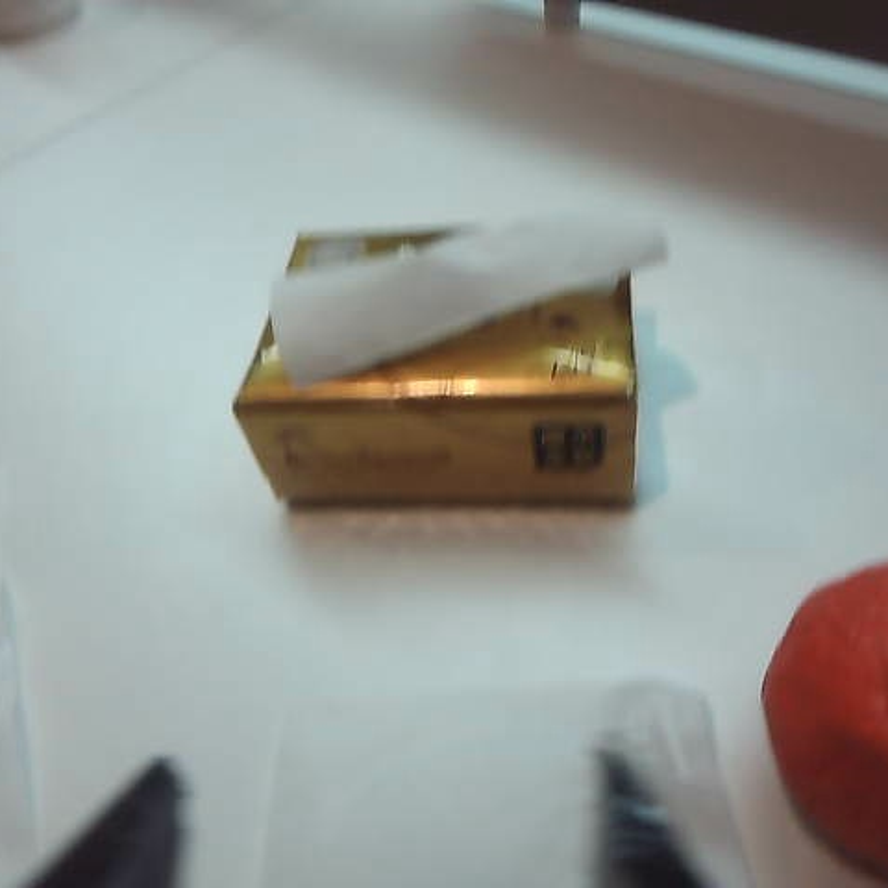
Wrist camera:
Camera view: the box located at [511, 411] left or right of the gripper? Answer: right
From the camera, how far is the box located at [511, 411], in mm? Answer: 268 mm
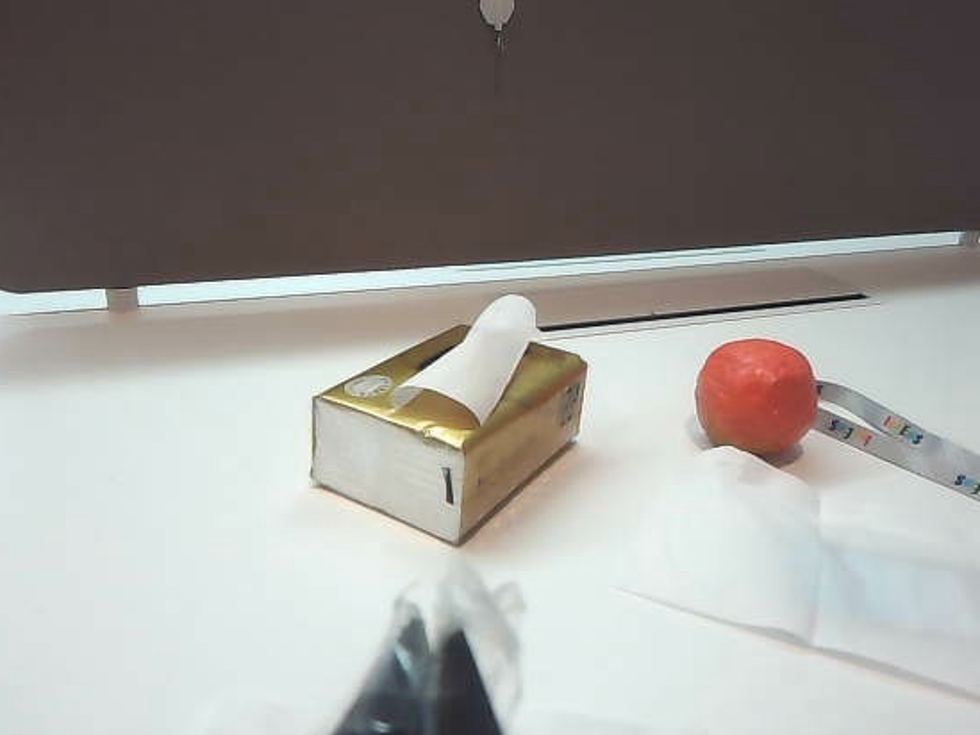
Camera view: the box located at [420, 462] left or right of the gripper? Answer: left
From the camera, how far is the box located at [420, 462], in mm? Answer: 394 mm
